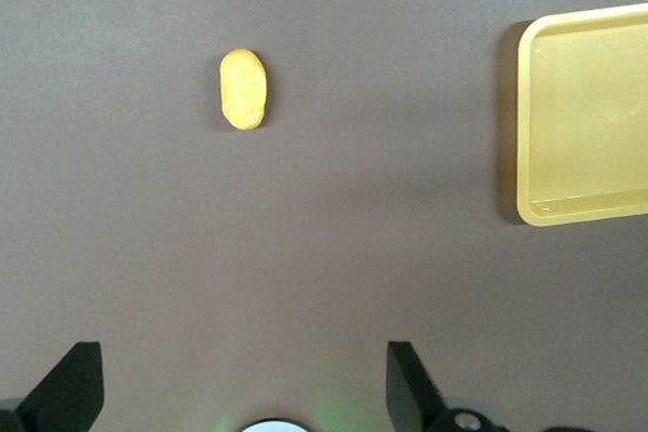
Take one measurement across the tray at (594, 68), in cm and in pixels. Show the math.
Real span ≈ 26.0 cm
Edges: (594, 10), (594, 219)
Apparent span = 219 - 10 = 209 px
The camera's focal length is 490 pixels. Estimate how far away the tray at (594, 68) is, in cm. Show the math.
Distance = focal length × real span / apparent span = 490 × 26.0 / 209 = 61.0 cm
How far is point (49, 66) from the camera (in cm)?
59.3
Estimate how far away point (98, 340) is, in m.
0.69
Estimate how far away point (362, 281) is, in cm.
66.7
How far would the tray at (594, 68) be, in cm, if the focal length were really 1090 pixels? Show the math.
Distance = focal length × real span / apparent span = 1090 × 26.0 / 209 = 135.6 cm
